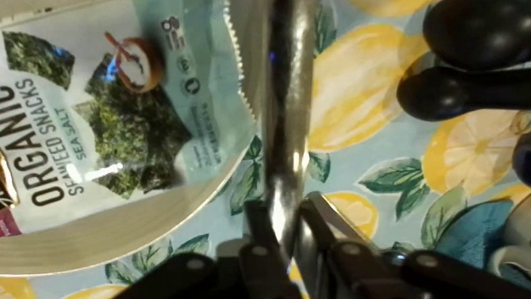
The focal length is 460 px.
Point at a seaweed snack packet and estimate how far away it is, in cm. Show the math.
Location: (68, 110)
Opposite edges: (42, 10), (100, 210)
Apparent size = √((100 - 42)² + (210 - 10)²) = 208 px
True size ≈ 8.4 cm
Distance from the camera = focal length · true size / apparent size = 460 · 8.4 / 208 = 18.6 cm
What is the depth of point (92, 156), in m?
0.188
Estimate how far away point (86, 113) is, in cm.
17.8
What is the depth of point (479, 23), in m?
0.220
